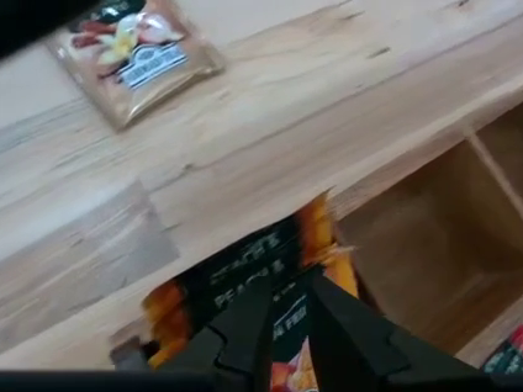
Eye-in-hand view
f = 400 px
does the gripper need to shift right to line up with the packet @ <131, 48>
Nope.
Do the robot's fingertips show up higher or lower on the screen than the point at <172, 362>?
Higher.
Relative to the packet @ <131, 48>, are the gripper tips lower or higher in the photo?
Lower.
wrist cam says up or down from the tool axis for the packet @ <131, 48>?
up
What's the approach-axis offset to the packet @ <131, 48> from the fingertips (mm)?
109
